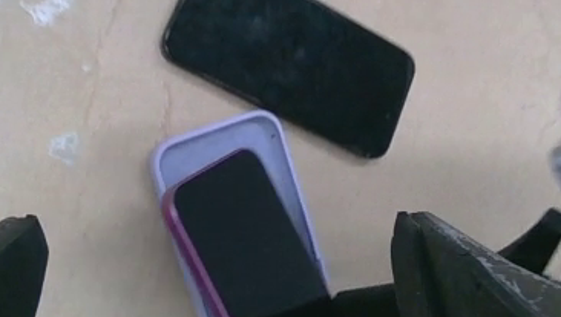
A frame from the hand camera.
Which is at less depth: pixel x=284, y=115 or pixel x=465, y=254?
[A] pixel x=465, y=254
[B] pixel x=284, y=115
A
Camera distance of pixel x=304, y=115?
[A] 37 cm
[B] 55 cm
A
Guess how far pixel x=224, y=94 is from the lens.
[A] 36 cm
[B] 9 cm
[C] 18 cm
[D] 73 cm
A
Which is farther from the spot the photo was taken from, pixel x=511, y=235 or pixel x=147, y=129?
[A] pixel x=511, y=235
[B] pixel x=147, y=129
A
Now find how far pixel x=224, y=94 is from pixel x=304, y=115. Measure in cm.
5 cm
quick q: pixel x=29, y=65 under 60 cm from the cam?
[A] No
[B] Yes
B
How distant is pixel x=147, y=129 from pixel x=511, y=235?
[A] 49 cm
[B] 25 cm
B
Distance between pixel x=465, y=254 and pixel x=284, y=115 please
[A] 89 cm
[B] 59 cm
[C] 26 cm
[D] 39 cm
C
